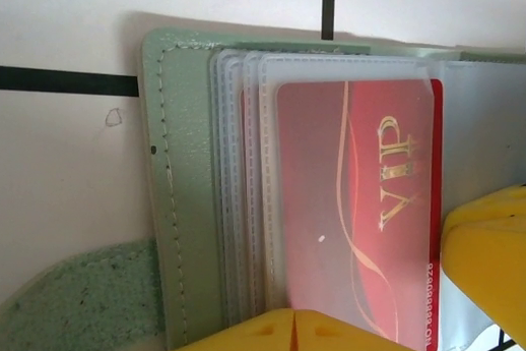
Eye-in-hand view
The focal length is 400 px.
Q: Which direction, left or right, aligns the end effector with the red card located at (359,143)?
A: right
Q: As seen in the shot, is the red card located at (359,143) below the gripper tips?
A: no
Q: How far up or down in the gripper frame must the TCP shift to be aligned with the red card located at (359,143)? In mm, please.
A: up by 36 millimeters
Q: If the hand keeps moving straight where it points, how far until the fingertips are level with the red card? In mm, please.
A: approximately 24 millimeters
